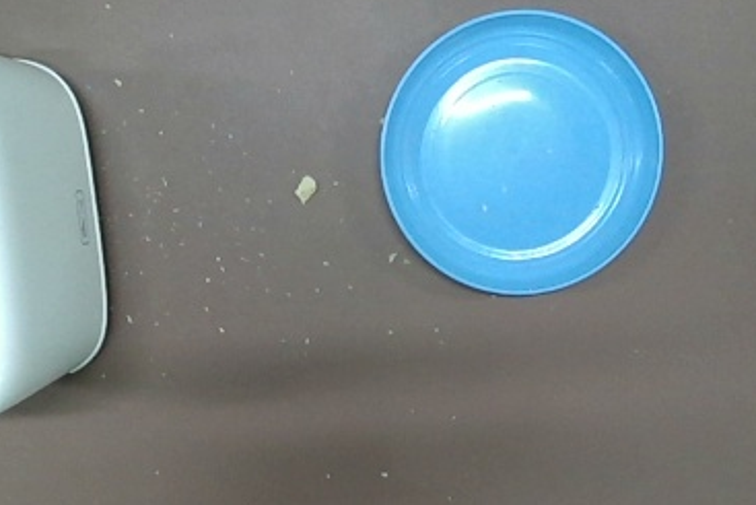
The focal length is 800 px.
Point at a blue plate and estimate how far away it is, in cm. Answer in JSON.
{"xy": [524, 130], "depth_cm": 57.6}
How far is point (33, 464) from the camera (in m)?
0.623
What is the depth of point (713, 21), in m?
0.572
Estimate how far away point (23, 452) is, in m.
0.622
